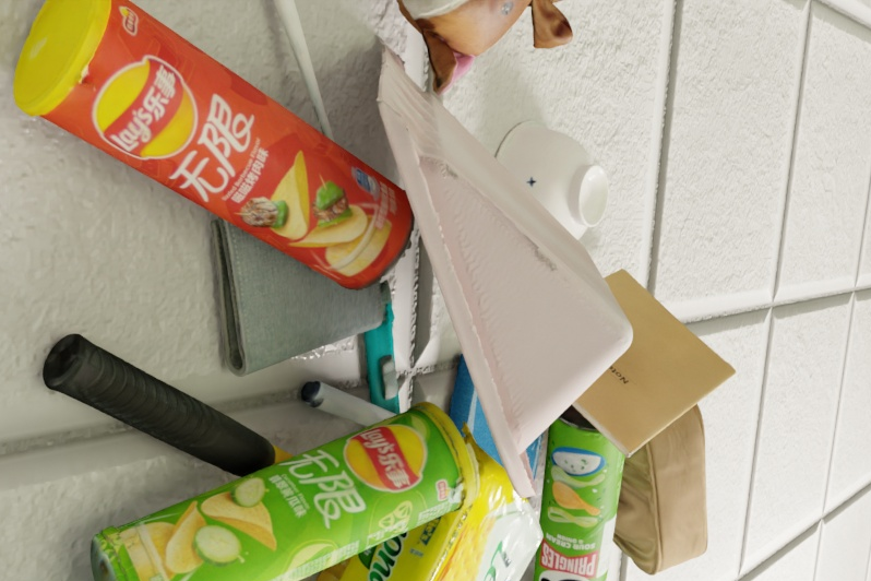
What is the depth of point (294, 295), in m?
0.615
